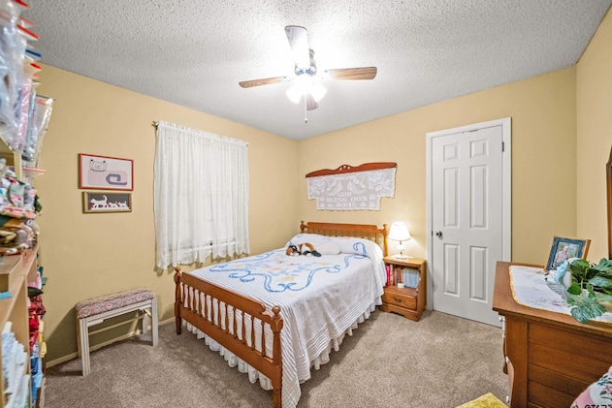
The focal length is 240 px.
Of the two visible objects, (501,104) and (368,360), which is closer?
(368,360)

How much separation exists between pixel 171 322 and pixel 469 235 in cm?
364

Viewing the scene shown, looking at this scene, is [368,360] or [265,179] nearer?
[368,360]

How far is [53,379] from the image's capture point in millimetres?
1920

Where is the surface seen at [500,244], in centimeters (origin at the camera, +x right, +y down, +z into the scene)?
(210, 44, 258)

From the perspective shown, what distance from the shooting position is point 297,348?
173 centimetres

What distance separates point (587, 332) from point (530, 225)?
1.82 metres

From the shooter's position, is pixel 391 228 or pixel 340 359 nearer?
pixel 340 359

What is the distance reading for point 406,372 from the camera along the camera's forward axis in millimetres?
1959

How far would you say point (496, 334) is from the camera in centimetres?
247

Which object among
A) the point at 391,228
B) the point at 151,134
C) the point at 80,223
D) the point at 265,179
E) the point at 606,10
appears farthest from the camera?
the point at 265,179

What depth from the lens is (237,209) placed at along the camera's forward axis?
3501 millimetres

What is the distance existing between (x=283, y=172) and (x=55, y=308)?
3.18 meters

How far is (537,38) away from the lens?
1810 millimetres

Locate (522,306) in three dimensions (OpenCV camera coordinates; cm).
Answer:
(111, 53, 123)

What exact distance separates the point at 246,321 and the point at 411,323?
6.40ft

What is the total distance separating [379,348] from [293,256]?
146cm

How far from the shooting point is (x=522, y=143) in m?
2.46

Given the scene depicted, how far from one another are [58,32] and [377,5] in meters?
2.20

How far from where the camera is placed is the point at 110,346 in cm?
236

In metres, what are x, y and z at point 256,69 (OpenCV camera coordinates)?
(-0.44, -1.21, 2.15)

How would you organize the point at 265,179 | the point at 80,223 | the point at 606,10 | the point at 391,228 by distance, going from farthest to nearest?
the point at 265,179 → the point at 391,228 → the point at 80,223 → the point at 606,10

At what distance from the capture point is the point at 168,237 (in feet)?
9.26
